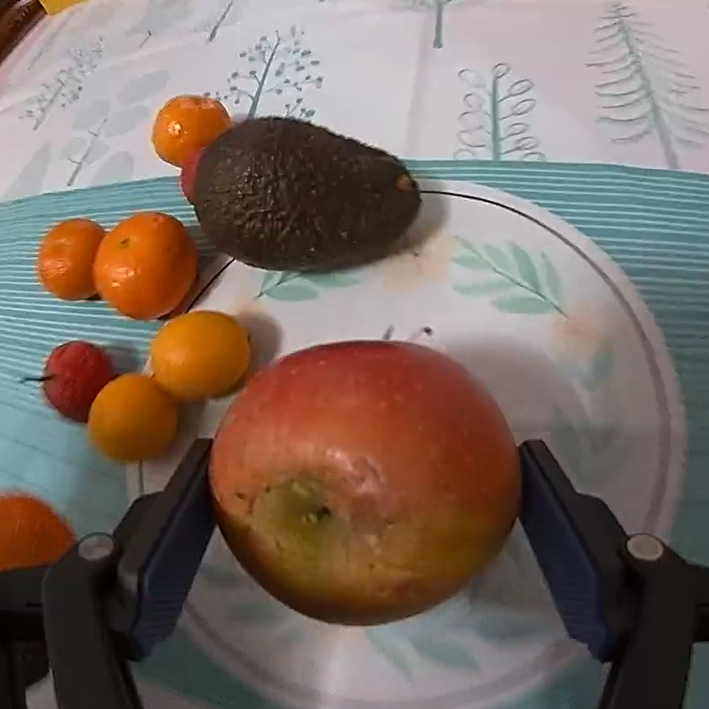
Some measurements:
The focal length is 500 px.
Q1. Planning a pinch grasp on the dark avocado: how wide is it? Tell me briefly.
A1. The dark avocado: about 52 mm.

Q2. Quick one: depth of the red apple seen at <77, 369>? Tell me briefly.
A2. It's 176 mm away.

